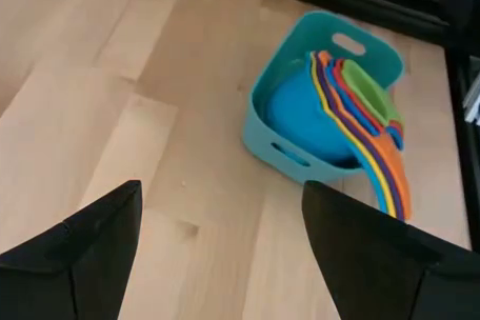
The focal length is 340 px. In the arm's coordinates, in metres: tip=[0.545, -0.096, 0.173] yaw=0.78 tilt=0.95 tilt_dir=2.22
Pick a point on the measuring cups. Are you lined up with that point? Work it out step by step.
Measuring cups: pixel (344, 99)
Where the gripper would land, going straight down: (161, 286)
Gap right in the image ≈ 0.122 m
Gap up in the image ≈ 0.119 m
Image right, in the arm's axes = (cos(yaw), sin(yaw)) = (cos(0.78), sin(0.78)) = (0.711, 0.703)
Image up, in the arm's axes = (-sin(yaw), cos(yaw)) = (-0.703, 0.711)
Move = gap right × image right + gap up × image up = 0.122 × (0.711, 0.703) + 0.119 × (-0.703, 0.711) = (0.003, 0.170) m
New position = tip + move = (0.545, -0.096) + (0.003, 0.170) = (0.548, 0.074) m
Length of the move = √(0.003² + 0.170²) = 0.170 m
Lined up (within 0.02 m)? 0.170 ≥ 0.02, so no
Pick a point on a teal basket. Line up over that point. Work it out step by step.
Teal basket: pixel (286, 146)
Where the gripper would land, going straight down: (161, 286)
Gap right in the image ≈ 0.087 m
Gap up in the image ≈ 0.094 m
Image right, in the arm's axes = (cos(yaw), sin(yaw)) = (cos(0.78), sin(0.78)) = (0.711, 0.703)
Image up, in the arm's axes = (-sin(yaw), cos(yaw)) = (-0.703, 0.711)
Move = gap right × image right + gap up × image up = 0.087 × (0.711, 0.703) + 0.094 × (-0.703, 0.711) = (-0.004, 0.128) m
New position = tip + move = (0.545, -0.096) + (-0.004, 0.128) = (0.541, 0.032) m
Length of the move = √((-0.004)² + 0.128²) = 0.128 m
Lined up already (within 0.02 m)? 0.128 ≥ 0.02, so no
